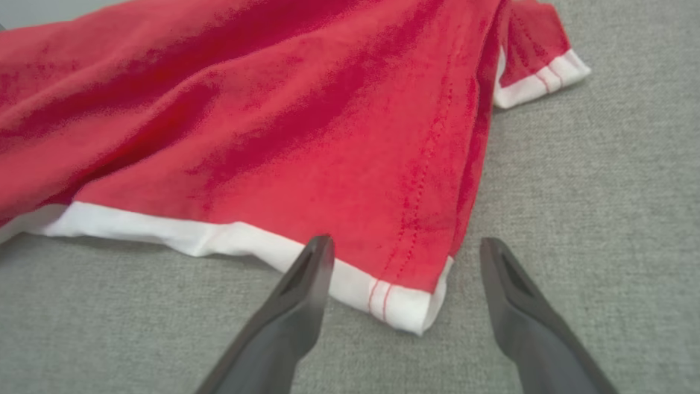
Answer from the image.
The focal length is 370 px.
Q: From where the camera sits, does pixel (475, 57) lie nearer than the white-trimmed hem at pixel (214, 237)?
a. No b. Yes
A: b. Yes
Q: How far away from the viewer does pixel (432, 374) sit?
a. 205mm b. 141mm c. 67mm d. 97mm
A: d. 97mm
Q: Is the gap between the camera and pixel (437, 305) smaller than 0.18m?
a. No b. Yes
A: b. Yes
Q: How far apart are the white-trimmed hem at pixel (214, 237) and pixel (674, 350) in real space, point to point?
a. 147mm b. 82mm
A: a. 147mm
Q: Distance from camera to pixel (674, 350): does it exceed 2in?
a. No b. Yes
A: b. Yes
